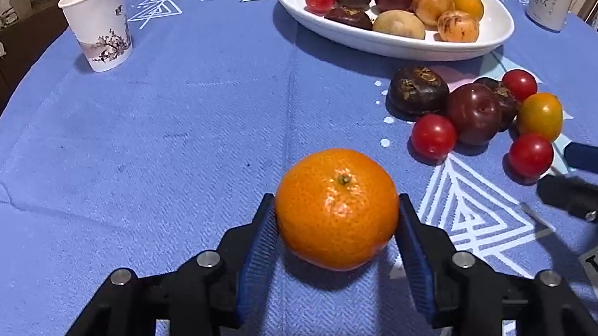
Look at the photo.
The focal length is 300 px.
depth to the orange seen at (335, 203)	0.096 m.
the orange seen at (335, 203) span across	0.044 m.
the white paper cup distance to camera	0.187 m.
